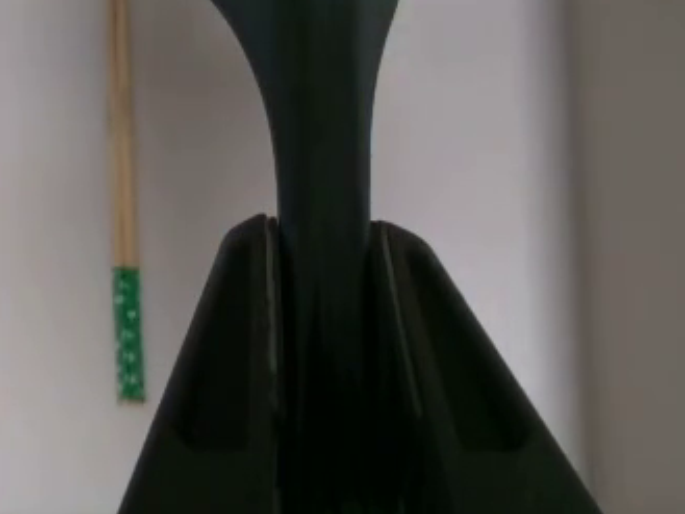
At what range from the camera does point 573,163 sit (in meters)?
0.380

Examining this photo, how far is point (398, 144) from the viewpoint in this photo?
383mm

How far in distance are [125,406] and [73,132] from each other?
15.8cm

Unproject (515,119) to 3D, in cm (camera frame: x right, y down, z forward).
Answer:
(9.4, -7.6, 38.7)

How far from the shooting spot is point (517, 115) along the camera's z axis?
38.7cm

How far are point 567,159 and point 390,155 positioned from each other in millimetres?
96

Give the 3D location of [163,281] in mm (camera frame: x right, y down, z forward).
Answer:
(-101, 14, 372)

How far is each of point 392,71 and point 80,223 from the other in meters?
0.195

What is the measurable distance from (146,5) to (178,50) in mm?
31

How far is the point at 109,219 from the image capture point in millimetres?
371

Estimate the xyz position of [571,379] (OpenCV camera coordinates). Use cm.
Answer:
(12.3, 6.7, 38.3)

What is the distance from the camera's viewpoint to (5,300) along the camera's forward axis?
36.4 centimetres

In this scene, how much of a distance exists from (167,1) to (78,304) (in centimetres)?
17.8

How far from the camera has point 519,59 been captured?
387 millimetres

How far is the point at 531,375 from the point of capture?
1.263 ft

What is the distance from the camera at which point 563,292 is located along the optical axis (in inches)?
15.13

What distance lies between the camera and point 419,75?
0.383 m

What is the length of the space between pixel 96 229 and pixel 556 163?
25.8 centimetres
